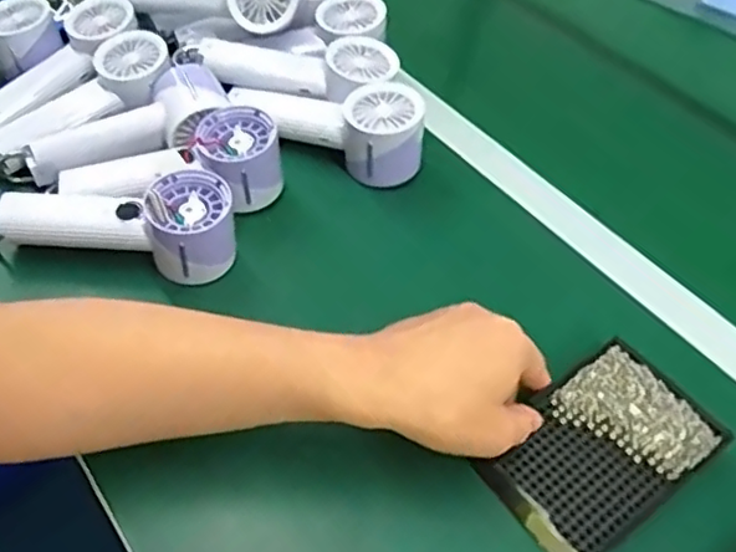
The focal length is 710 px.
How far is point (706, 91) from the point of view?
1108 millimetres

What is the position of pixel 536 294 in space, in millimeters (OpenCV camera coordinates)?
(127, 13, 586)

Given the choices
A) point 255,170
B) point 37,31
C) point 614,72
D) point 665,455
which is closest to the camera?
point 665,455

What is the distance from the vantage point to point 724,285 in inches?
49.02

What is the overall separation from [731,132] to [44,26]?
98.6cm

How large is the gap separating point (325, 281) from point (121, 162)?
197mm

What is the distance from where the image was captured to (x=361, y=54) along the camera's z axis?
623 mm

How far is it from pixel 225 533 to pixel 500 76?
93.7 cm

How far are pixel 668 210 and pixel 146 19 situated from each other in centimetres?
90.0

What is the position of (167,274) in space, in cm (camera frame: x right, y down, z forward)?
(-15.2, -0.1, 51.2)

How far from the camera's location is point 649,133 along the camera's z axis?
3.855 ft

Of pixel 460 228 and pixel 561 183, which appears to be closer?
pixel 460 228

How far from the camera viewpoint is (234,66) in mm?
614

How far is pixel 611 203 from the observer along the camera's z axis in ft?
4.048

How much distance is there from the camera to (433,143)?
59.3cm

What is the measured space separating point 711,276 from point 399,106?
0.852 meters

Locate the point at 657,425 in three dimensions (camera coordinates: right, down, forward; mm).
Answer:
(175, 93, 482)

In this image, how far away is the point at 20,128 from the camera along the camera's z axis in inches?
21.55

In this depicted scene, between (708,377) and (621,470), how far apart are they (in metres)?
0.129

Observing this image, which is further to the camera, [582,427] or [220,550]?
[582,427]

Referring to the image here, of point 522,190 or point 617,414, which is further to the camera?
point 522,190

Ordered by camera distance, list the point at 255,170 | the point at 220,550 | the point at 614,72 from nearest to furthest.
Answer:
the point at 220,550
the point at 255,170
the point at 614,72

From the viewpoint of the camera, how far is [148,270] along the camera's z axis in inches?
20.95
